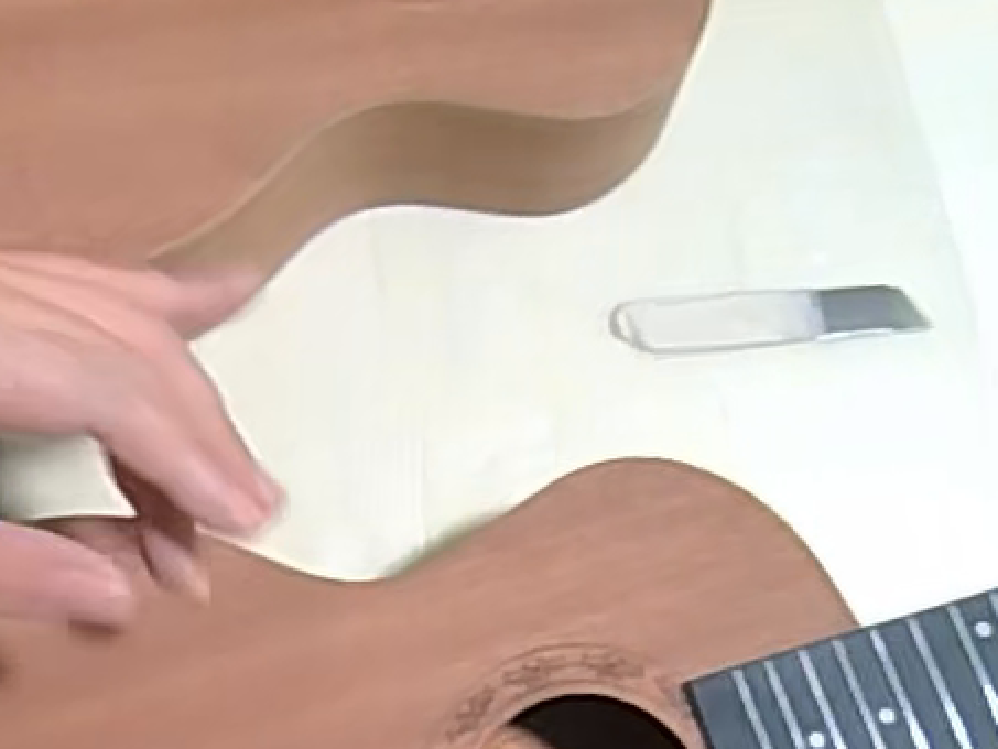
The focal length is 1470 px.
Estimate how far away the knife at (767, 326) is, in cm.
49.8
